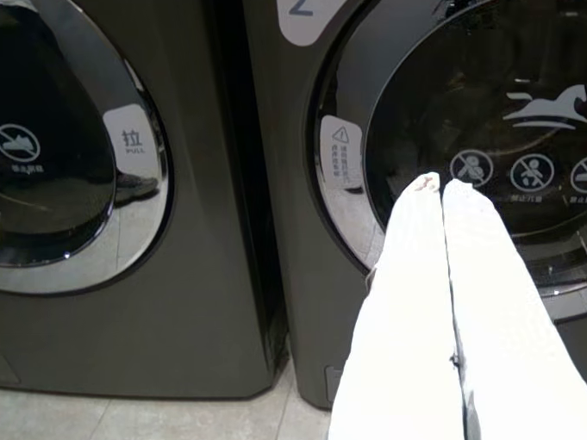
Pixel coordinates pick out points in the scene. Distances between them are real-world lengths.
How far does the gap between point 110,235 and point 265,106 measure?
31.3cm

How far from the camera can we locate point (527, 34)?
1.860ft

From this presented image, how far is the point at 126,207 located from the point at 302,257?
246mm

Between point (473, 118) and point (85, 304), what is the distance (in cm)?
67.2

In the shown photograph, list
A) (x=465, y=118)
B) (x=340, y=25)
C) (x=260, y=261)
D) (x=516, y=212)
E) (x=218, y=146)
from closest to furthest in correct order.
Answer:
(x=340, y=25) → (x=465, y=118) → (x=516, y=212) → (x=218, y=146) → (x=260, y=261)

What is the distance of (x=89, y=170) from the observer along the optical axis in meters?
0.800

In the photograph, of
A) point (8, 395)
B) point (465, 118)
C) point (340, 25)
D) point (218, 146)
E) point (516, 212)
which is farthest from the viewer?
point (8, 395)

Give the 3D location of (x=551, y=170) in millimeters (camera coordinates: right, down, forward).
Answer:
(314, -61, 655)

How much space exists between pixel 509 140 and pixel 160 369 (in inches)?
28.73

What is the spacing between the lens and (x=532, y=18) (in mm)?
555

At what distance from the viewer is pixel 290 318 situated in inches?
36.77

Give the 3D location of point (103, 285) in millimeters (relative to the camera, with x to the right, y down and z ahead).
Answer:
(-282, 100, 920)

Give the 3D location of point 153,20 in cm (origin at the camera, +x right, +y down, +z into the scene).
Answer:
(-14.6, -21.6, 65.1)

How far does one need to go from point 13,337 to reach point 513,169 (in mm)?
871

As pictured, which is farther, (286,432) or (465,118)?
(286,432)

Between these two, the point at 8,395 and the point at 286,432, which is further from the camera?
the point at 8,395

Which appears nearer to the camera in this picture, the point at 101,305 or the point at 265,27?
the point at 265,27

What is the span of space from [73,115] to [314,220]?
0.320 m

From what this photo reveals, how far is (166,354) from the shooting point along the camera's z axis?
102.5cm

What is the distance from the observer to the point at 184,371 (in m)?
1.049

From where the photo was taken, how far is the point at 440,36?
58.6cm

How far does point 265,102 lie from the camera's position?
27.24 inches

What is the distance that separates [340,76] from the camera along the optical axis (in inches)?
24.99
